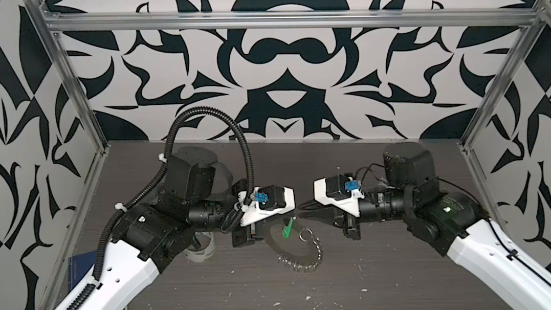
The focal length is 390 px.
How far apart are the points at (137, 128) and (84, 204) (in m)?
0.284
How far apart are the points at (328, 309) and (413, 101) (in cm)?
68.2
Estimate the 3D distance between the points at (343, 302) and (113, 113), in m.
0.862
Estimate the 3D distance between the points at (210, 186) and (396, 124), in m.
0.867
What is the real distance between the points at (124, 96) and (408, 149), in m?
0.875
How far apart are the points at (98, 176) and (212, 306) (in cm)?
57.0
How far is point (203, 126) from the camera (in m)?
1.222
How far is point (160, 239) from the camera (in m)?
0.484
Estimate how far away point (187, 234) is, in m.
0.523
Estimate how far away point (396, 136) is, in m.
1.268
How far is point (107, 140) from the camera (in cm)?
126.3
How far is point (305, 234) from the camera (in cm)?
68.2
